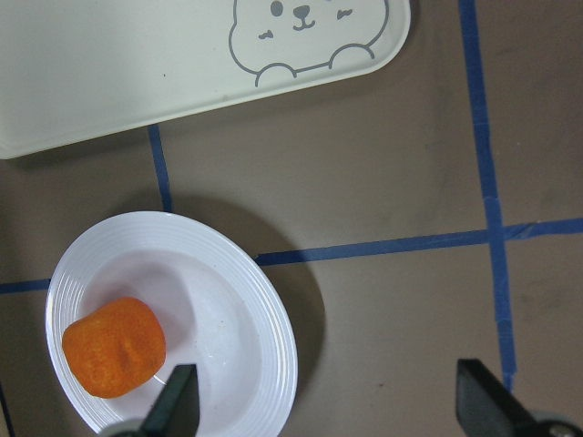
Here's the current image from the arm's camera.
Along the camera's viewing axis, point <450, 181> is 293 mm out.
The scene depth at point <352, 196> is 311 mm.
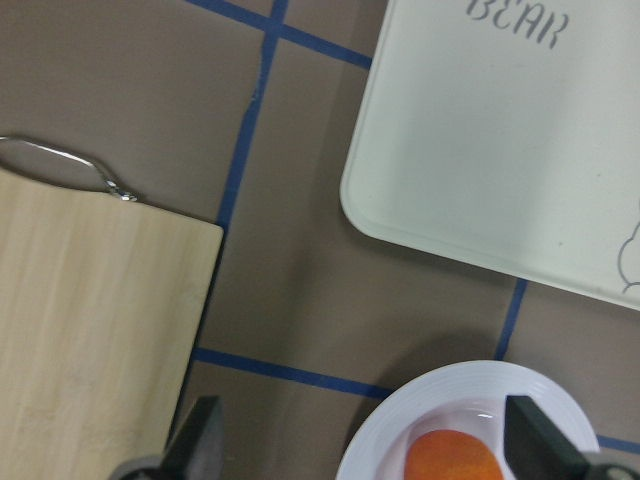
Along the camera's viewing axis, point <65, 94> is 343 mm out.
The scene depth at point <379, 312> is 386 mm.
